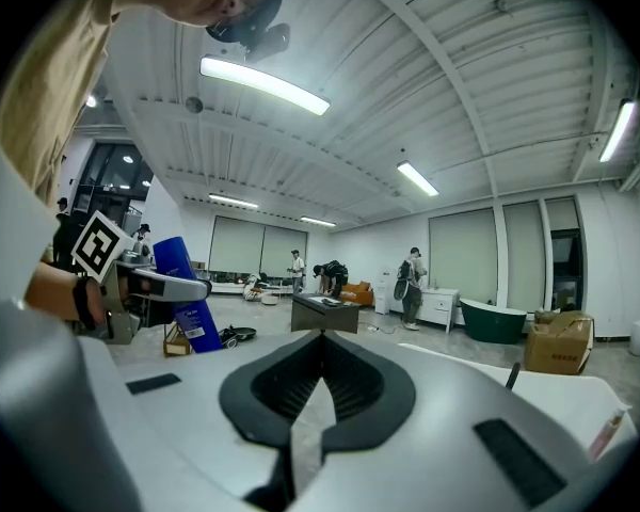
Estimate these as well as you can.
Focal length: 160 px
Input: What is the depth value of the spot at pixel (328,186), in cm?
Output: roughly 322.3cm
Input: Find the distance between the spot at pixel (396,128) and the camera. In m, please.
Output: roughly 1.527m
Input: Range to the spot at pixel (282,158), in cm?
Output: roughly 238.3cm
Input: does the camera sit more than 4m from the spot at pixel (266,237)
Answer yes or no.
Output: yes
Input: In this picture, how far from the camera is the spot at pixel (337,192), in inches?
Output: roughly 136.2in
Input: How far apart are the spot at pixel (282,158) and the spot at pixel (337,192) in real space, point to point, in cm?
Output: roughly 149.4cm
